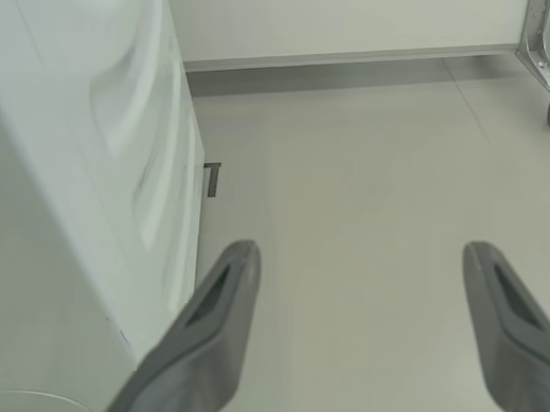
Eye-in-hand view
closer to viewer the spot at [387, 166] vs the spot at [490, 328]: the spot at [490, 328]
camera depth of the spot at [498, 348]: 9.2 cm
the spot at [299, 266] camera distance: 64.8 cm
